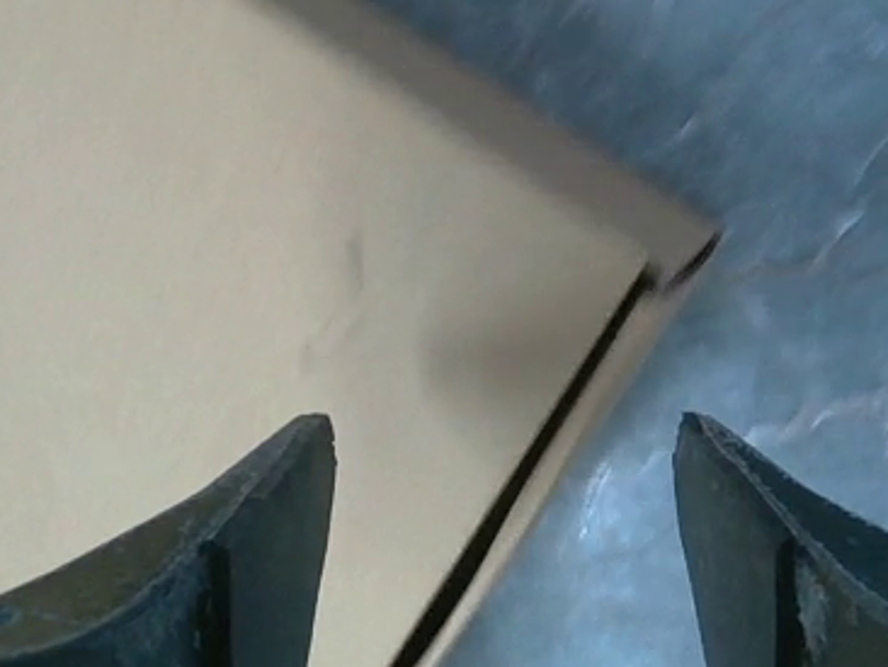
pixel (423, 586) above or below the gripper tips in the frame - Below.
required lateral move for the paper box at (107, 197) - Left.
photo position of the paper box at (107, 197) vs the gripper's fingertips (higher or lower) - Higher.
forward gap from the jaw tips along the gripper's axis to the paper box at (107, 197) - 2.3 in.
